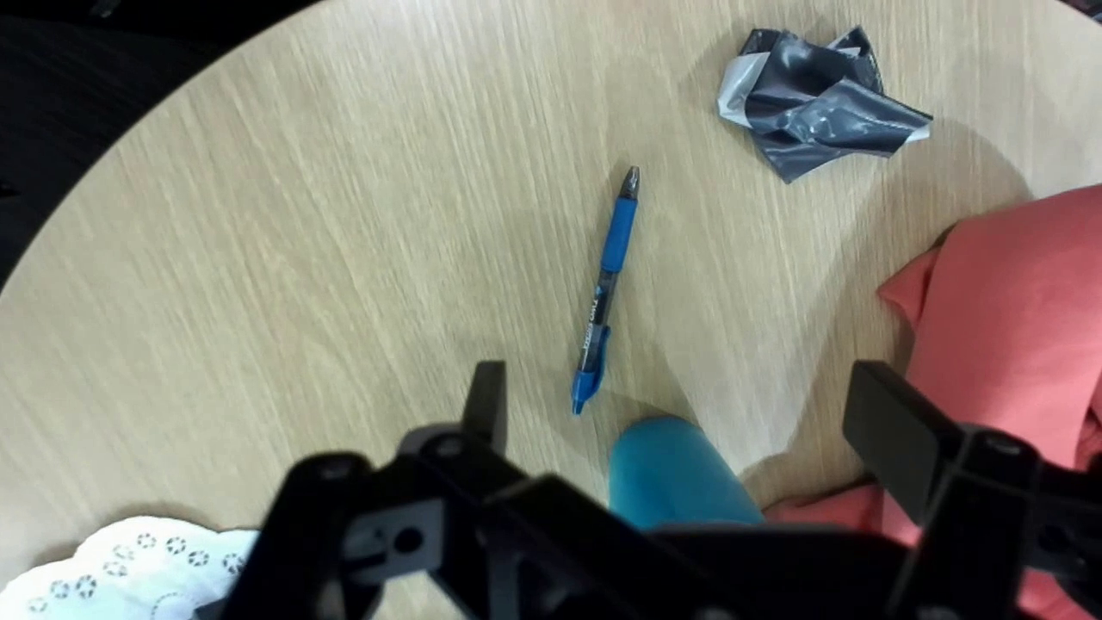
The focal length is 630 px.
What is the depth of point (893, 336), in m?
0.359
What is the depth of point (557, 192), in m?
0.317
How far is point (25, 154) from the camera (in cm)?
103.5
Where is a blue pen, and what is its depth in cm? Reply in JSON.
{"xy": [591, 367], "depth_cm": 34.1}
